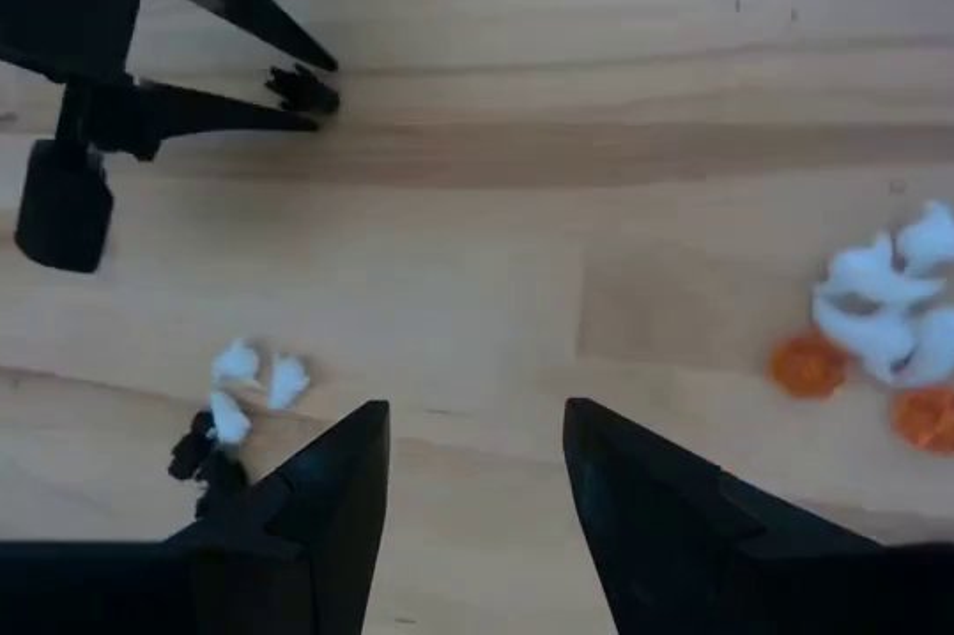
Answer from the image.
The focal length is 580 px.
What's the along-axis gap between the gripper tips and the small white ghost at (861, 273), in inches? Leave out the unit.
3.8

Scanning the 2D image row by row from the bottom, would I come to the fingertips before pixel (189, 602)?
no

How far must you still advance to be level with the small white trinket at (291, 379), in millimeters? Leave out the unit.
142

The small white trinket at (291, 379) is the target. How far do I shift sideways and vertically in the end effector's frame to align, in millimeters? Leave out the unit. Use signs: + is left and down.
+74, +63

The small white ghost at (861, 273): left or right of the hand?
right

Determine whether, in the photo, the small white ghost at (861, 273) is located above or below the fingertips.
above

